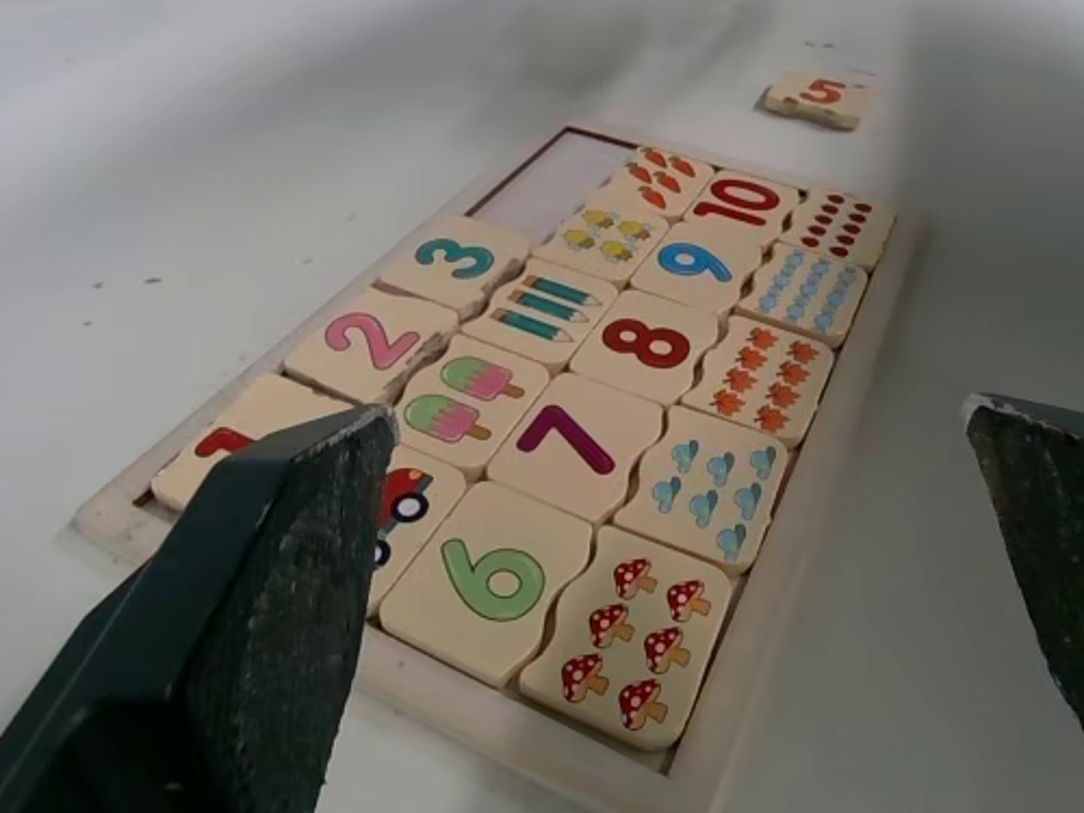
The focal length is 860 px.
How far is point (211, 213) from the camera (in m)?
0.24
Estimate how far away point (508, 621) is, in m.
0.15
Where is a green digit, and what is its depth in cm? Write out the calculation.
Position in the image: (469, 579)
Edges: (446, 574), (542, 592)
Apparent span = √((542 − 446)² + (592 − 574)²) = 98 px
Physical span ≈ 1.8 cm
Distance from the camera = focal length × physical span ÷ apparent span = 860 × 1.8 ÷ 98 = 15.8 cm
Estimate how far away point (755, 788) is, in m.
0.13
